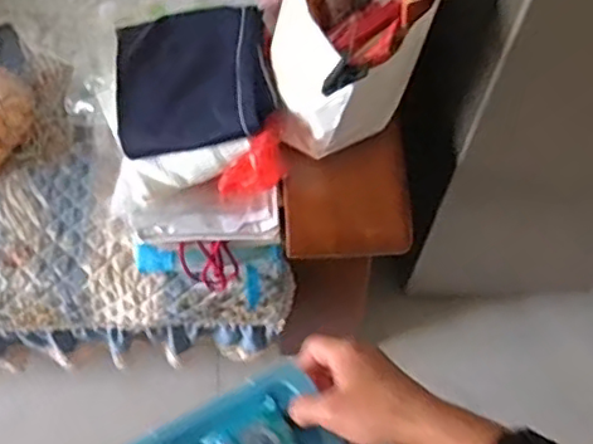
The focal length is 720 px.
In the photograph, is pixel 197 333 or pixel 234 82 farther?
pixel 197 333

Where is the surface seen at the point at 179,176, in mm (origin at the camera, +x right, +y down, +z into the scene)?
(-169, -65, 1029)

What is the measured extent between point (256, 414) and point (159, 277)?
64.7cm

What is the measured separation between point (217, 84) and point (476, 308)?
0.817 m

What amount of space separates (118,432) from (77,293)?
0.343 m

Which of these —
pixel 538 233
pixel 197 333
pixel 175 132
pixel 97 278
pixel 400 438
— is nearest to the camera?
pixel 400 438

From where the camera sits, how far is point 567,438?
1.532m

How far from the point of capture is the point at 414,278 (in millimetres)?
1548

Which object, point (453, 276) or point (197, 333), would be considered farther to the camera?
point (453, 276)

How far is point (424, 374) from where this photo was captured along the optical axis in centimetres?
155.8

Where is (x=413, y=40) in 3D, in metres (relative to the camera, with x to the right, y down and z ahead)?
(0.156, -0.242, 0.959)

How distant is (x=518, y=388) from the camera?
154.4 centimetres

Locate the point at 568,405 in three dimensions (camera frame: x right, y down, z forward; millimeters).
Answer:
(555, 375, 1530)

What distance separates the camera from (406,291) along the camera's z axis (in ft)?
5.118

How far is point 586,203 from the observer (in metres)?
1.468

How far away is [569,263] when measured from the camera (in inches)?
60.23

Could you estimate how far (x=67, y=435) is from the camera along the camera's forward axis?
4.404 feet

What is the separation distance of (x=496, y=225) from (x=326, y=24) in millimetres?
679

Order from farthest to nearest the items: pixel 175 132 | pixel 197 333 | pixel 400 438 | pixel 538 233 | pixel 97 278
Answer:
pixel 538 233, pixel 197 333, pixel 97 278, pixel 175 132, pixel 400 438

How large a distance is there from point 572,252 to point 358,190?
67.5 cm

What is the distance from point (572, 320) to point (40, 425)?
108.8cm

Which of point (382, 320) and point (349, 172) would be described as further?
point (382, 320)

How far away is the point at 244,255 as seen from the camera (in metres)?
1.085
